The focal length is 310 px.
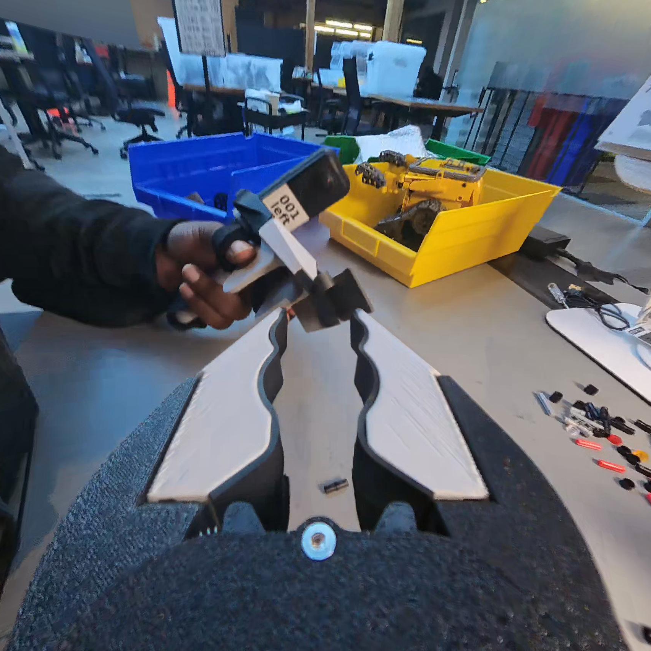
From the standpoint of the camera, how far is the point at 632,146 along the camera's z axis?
31.3 cm

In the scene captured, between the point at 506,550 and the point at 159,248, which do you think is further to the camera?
the point at 159,248

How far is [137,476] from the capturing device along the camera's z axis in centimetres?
6.3

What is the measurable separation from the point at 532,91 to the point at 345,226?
5414 millimetres

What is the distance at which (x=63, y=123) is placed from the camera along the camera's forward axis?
4020mm

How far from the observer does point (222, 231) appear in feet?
0.756

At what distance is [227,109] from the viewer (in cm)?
259.6

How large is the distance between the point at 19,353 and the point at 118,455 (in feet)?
0.991

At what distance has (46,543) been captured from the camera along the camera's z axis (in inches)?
6.33

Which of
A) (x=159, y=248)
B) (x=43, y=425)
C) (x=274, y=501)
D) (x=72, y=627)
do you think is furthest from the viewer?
(x=159, y=248)

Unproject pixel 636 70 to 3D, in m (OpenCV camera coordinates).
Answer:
(3.121, -2.550, 3.278)

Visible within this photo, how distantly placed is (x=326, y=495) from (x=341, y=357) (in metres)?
0.132

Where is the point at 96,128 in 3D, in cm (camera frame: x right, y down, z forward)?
(-319.6, -272.0, 441.2)

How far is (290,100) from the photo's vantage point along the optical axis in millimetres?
2163

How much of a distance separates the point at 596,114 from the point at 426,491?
5306mm

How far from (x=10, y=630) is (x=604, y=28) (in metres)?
5.586

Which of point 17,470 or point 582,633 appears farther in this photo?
point 17,470

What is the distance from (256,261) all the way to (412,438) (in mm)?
168

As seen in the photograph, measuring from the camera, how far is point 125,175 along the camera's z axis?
120.14 inches

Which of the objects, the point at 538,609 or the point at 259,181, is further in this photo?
the point at 259,181

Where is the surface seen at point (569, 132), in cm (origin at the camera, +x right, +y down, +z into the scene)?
(297.8, -233.7, 392.8)

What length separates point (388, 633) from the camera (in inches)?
1.56

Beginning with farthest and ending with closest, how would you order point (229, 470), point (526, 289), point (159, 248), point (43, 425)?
1. point (526, 289)
2. point (159, 248)
3. point (43, 425)
4. point (229, 470)
